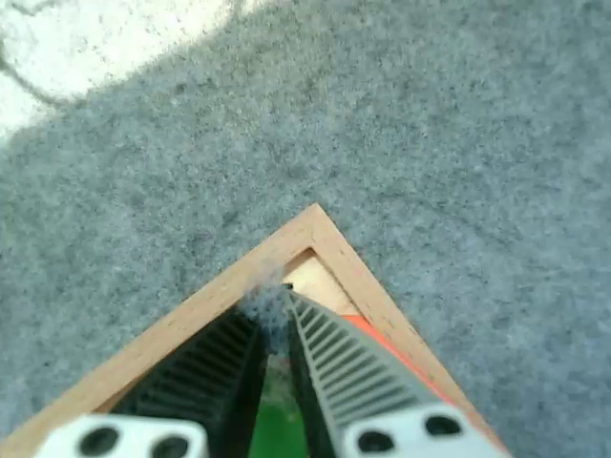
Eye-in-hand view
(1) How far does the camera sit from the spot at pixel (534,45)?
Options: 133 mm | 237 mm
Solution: 133 mm
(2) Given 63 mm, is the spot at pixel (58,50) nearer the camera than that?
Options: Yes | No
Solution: No
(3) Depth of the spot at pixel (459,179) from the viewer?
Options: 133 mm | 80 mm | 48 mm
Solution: 133 mm
